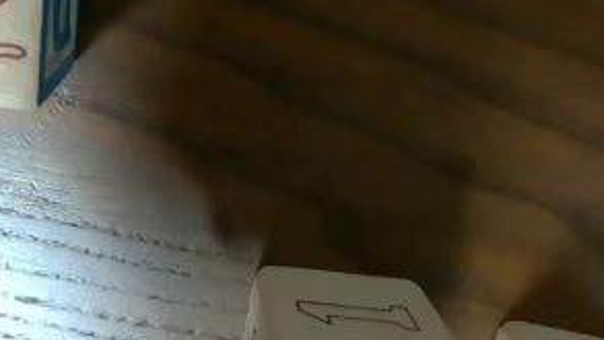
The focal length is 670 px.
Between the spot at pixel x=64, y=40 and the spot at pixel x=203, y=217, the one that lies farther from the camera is the spot at pixel x=203, y=217.
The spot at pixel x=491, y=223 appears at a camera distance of 122 millimetres.
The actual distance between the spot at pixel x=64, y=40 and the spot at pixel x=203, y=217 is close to 39 millimetres.
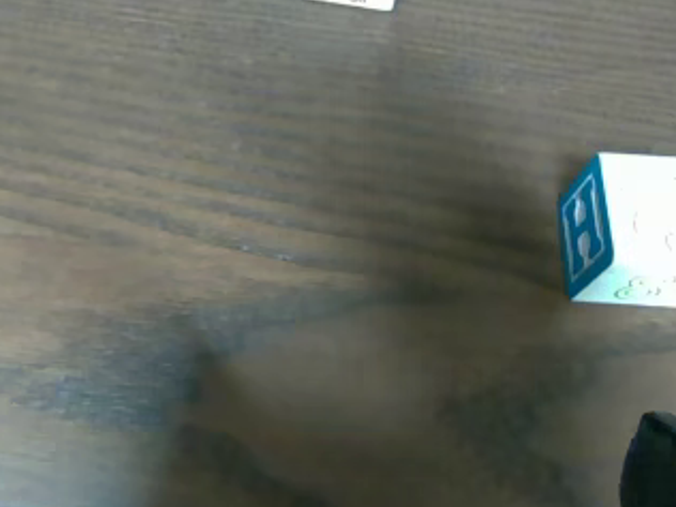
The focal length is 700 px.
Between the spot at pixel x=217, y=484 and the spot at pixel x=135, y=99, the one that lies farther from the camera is the spot at pixel x=135, y=99.
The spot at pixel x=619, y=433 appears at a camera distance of 179 millimetres.
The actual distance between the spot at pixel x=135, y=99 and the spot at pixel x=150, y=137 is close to 15 millimetres.
